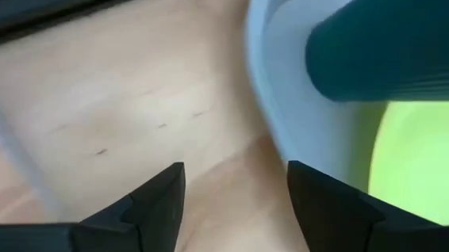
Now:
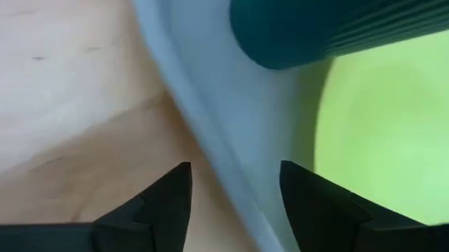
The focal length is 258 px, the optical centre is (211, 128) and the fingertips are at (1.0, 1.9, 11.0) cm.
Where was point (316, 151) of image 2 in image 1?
[371, 186]
